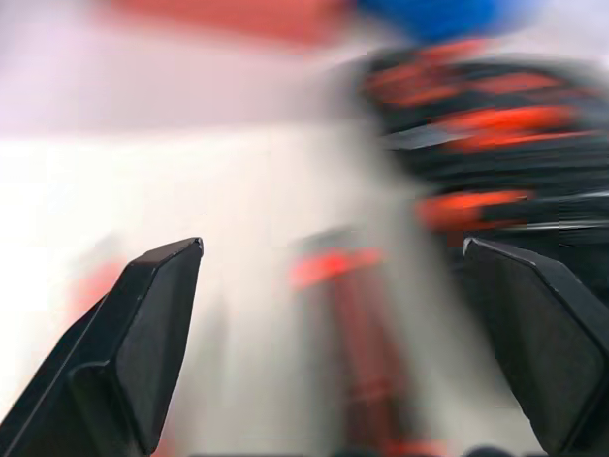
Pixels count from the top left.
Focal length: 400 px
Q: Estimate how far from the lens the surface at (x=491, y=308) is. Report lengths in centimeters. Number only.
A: 9
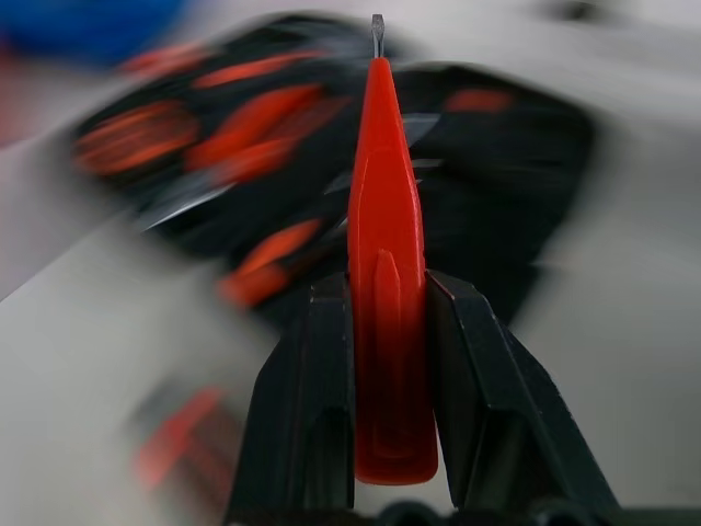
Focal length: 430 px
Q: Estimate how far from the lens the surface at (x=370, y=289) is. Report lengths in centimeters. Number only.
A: 8
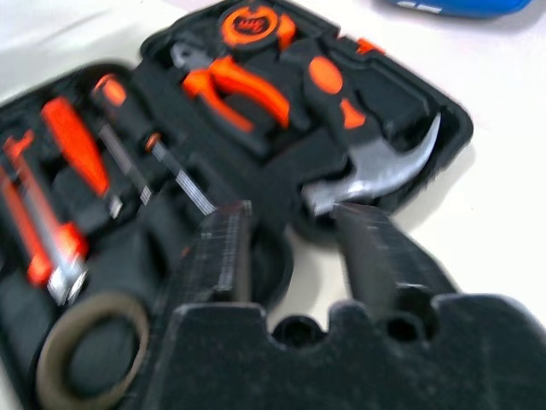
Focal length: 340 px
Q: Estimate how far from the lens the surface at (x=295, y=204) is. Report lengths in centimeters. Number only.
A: 19
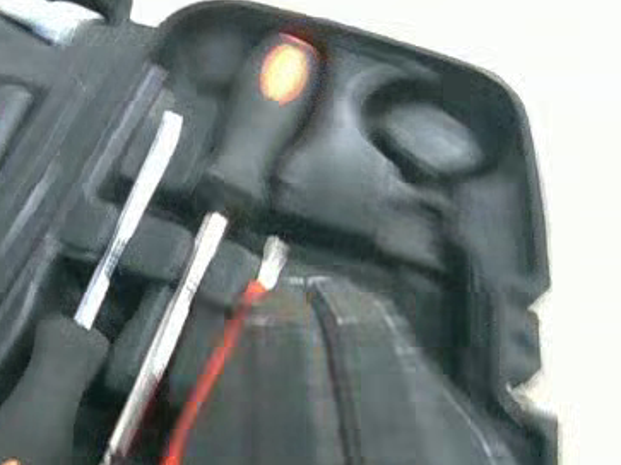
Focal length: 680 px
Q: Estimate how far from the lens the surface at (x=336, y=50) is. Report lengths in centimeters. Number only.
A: 24
